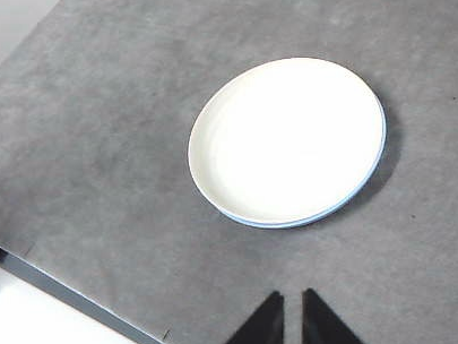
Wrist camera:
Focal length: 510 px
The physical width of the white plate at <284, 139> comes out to 7.8 in.
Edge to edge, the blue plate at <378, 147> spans 7.8 in.
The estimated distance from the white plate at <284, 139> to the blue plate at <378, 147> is 4.1 in.
